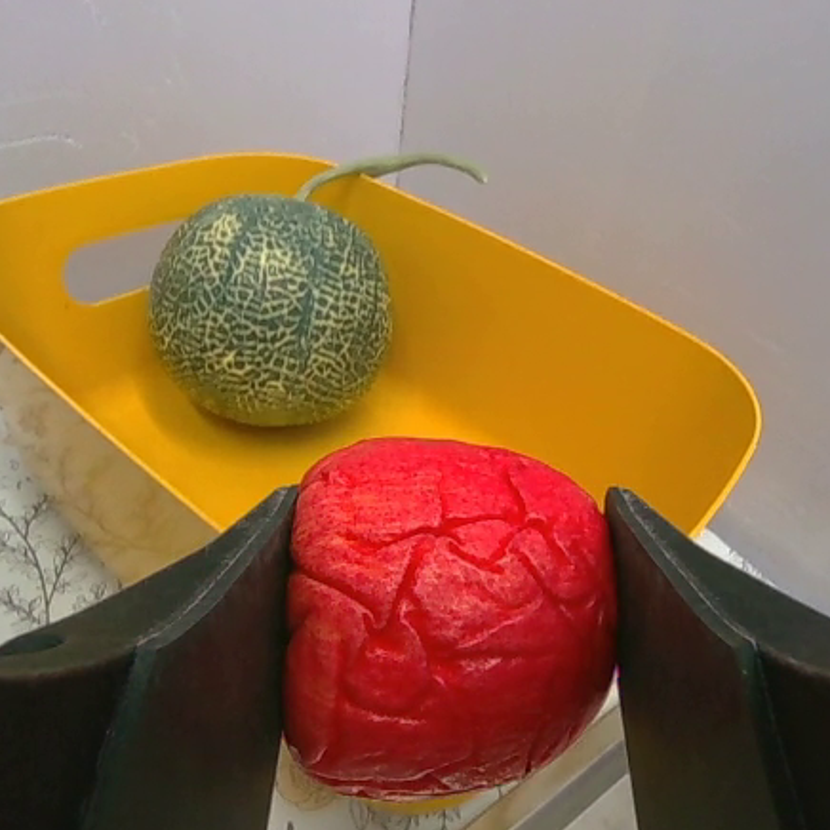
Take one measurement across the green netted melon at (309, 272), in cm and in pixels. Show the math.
Actual size ≈ 9.9 cm
Edges: (199, 211), (391, 317)
Size in pixels = √((391 - 199)² + (317 - 211)²) = 219 px
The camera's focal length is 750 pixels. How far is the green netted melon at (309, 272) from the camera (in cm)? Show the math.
Distance = focal length · actual size / size in pixels = 750 · 9.9 / 219 = 33.9 cm
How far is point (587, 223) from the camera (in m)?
0.421
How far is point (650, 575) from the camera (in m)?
0.113
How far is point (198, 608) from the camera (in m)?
0.089
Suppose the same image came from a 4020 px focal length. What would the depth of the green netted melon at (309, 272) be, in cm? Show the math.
Distance = focal length · actual size / size in pixels = 4020 · 9.9 / 219 = 181.7 cm
